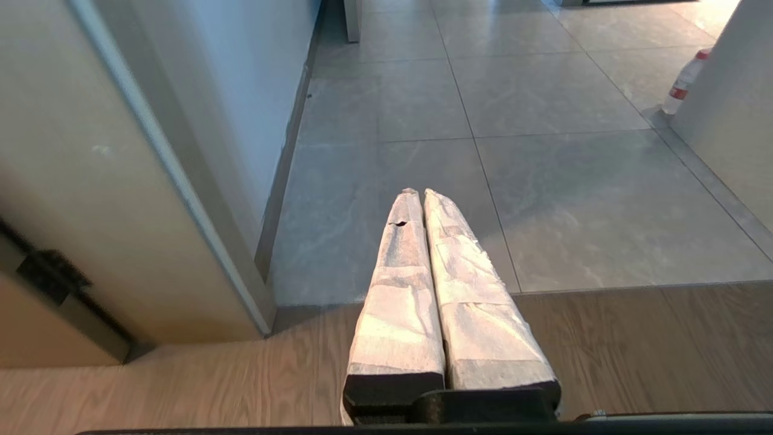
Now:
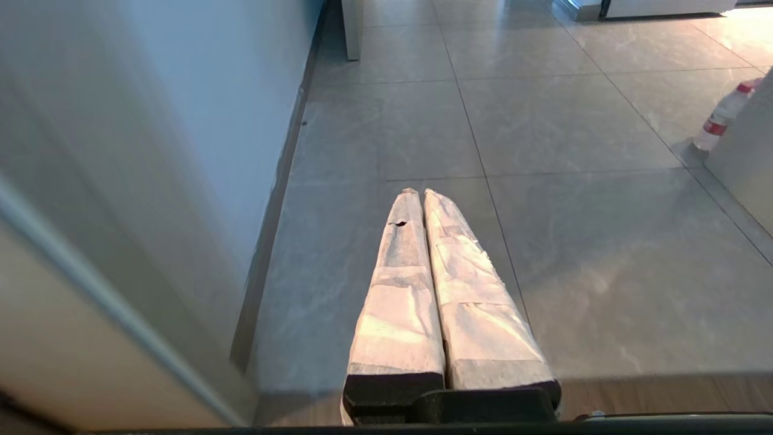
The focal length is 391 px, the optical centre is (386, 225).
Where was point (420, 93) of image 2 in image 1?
[415, 70]
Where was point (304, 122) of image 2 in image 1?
[309, 95]
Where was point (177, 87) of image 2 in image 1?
[211, 38]
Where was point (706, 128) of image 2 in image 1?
[672, 93]
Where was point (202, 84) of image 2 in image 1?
[229, 40]
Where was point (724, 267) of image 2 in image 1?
[680, 207]
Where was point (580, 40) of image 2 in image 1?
[565, 23]
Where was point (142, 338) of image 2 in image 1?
[196, 214]
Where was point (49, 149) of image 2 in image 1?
[143, 50]
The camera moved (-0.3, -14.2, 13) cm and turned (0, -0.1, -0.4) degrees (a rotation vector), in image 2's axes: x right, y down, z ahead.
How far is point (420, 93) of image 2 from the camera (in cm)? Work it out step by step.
Same point in image 1: (415, 70)
Lens distortion: small
Without the rotation = (415, 70) rotated by (0, 0.1, 0.4) degrees = (417, 70)
Disparity in y = 70 − 93 = -23 px
Pixels from centre = 70 − 225 = -155 px
Depth = (focal length × move down − pixels from centre × move ahead) / disparity = (391 × (-14.2) − (-155) × 13) / (-23) = (-5552.2 − (-2015)) / (-23) = -3537.2 / (-23) = 153.8 cm
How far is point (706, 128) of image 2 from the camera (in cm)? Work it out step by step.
Same point in image 1: (672, 93)
Lens distortion: small
Without the rotation = (672, 93) rotated by (0, 0.1, 0.4) degrees = (674, 95)
Disparity in y = 95 − 128 = -33 px
Pixels from centre = 95 − 225 = -130 px
Depth = (focal length × move down − pixels from centre × move ahead) / disparity = (391 × (-14.2) − (-130) × 13) / (-33) = (-5552.2 − (-1690)) / (-33) = -3862.2 / (-33) = 117.0 cm
